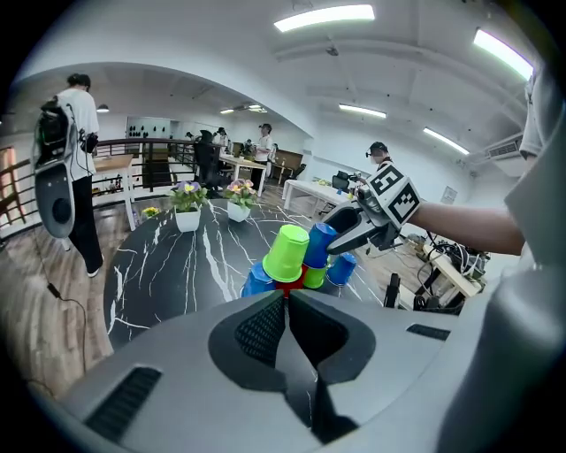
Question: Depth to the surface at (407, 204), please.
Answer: 17 cm or so.

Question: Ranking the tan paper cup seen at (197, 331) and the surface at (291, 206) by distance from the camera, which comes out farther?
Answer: This photo doesn't show any tan paper cup.

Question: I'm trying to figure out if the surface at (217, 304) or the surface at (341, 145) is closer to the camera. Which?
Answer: The surface at (217, 304) is closer to the camera.

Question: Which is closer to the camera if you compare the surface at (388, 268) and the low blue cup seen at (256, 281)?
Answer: I'd say the low blue cup seen at (256, 281).

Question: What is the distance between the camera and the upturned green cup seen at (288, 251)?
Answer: It's roughly 20 cm from the lens.

